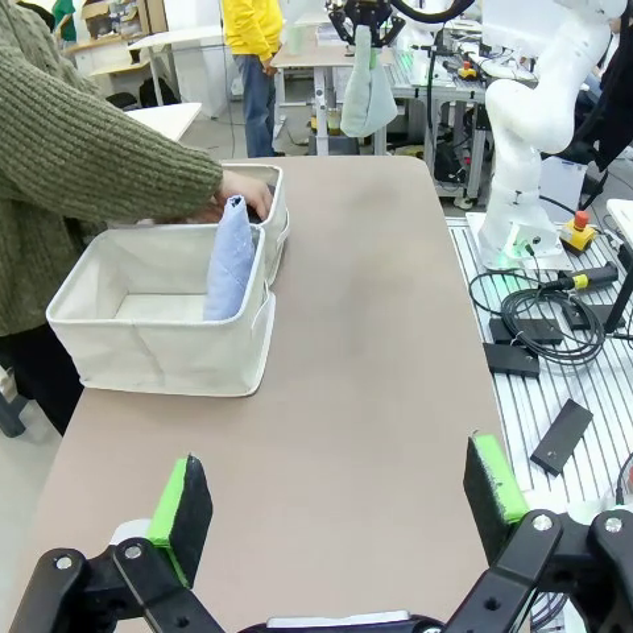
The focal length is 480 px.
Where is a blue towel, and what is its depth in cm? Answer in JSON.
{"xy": [230, 267], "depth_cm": 64.5}
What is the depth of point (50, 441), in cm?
164.3
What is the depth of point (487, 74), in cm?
208.0
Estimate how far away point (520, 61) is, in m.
2.186
